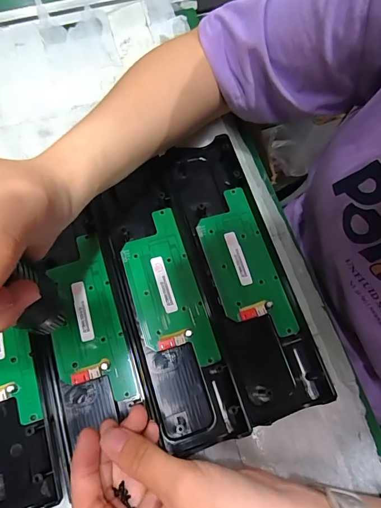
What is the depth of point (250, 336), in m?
0.298
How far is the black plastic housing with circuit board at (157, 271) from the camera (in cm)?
29.7
